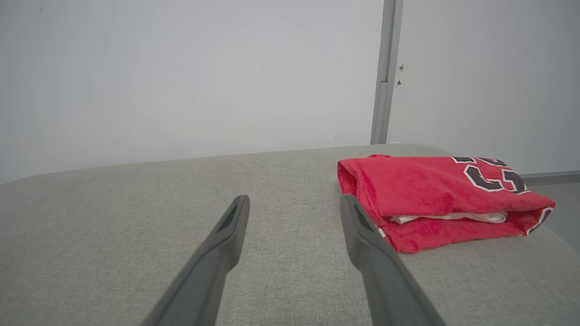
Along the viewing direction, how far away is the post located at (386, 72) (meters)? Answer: 0.613 meters
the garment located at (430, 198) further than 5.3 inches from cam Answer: Yes
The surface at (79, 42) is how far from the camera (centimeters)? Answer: 51.9 centimeters
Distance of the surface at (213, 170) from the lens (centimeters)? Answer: 41.5 centimeters
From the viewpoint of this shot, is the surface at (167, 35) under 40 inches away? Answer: Yes
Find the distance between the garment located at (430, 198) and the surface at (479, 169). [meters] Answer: 0.098 meters
